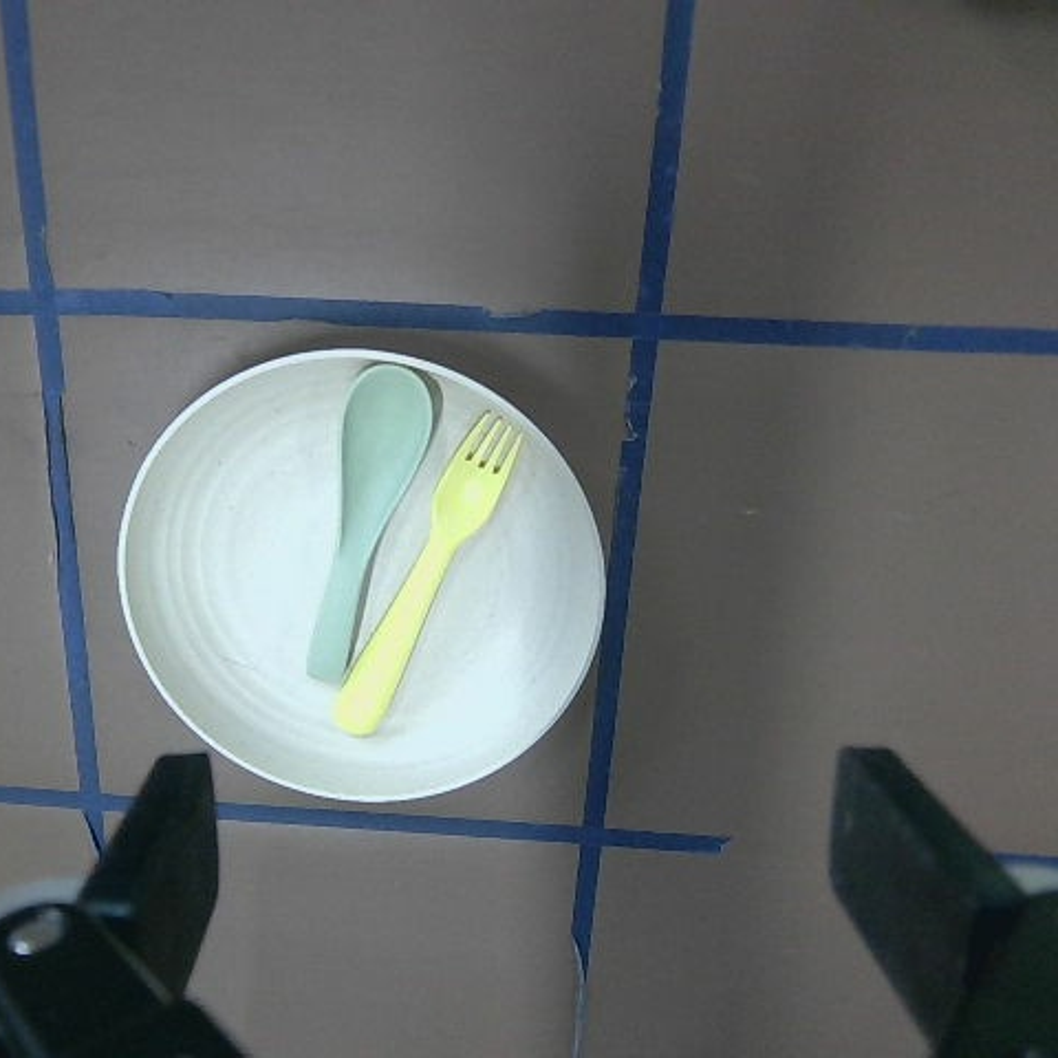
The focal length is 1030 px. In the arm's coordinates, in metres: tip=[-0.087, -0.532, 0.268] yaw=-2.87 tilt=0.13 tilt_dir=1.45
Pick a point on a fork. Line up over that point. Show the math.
Fork: at (477, 474)
Where the gripper would land: (523, 423)
Gap right in the image ≈ -0.018 m
Gap up in the image ≈ -0.024 m
Image right, in the arm's axes = (cos(yaw), sin(yaw)) = (cos(-2.87), sin(-2.87)) = (-0.963, -0.268)
Image up, in the arm's axes = (-sin(yaw), cos(yaw)) = (0.268, -0.963)
Move = gap right × image right + gap up × image up = -0.018 × (-0.963, -0.268) + (-0.024) × (0.268, -0.963) = (0.011, 0.028) m
Target = tip + move = (-0.087, -0.532) + (0.011, 0.028) = (-0.076, -0.504) m
Length of the move = √(0.011² + 0.028²) = 0.030 m
Lined up already (within 0.02 m)? 0.030 ≥ 0.02, so no
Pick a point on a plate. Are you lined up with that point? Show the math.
Plate: at (232, 516)
Where the gripper would land: (523, 423)
Gap right in the image ≈ -0.122 m
Gap up in the image ≈ -0.045 m
Image right, in the arm's axes = (cos(yaw), sin(yaw)) = (cos(-2.87), sin(-2.87)) = (-0.963, -0.268)
Image up, in the arm's axes = (-sin(yaw), cos(yaw)) = (0.268, -0.963)
Move = gap right × image right + gap up × image up = -0.122 × (-0.963, -0.268) + (-0.045) × (0.268, -0.963) = (0.105, 0.076) m
Target = tip + move = (-0.087, -0.532) + (0.105, 0.076) = (0.018, -0.456) m
Length of the move = √(0.105² + 0.076²) = 0.130 m
Lined up (within 0.02 m)? 0.130 ≥ 0.02, so no
